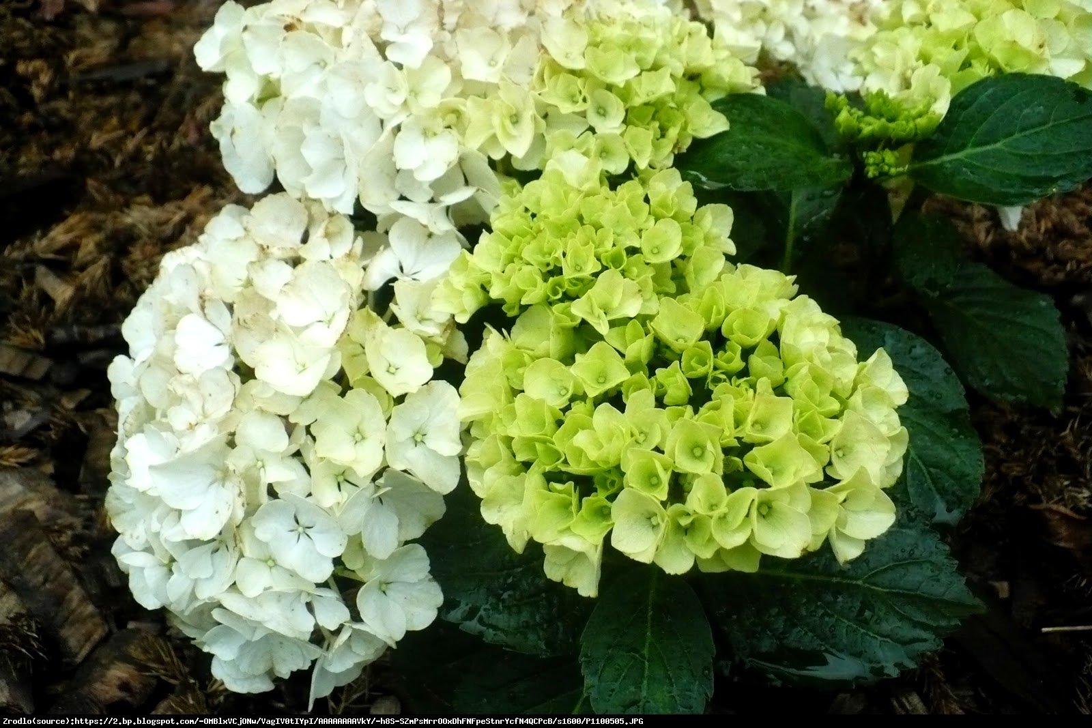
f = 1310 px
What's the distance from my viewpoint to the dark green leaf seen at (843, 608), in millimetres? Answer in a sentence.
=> The dark green leaf seen at (843, 608) has a depth from the camera of 507 mm.
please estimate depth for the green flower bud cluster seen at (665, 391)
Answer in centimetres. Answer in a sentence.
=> Along the camera's viewing axis, the green flower bud cluster seen at (665, 391) is 46.6 cm out.
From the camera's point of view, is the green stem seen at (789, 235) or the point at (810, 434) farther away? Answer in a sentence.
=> From the camera's viewpoint, the farther of the point at (810, 434) and the green stem seen at (789, 235) is the green stem seen at (789, 235).
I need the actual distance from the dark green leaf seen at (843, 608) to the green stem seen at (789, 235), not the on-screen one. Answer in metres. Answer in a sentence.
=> Going straight from the dark green leaf seen at (843, 608) to the green stem seen at (789, 235) covers 0.191 m.
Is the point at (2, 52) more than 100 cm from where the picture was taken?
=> nope
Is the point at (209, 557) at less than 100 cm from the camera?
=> yep
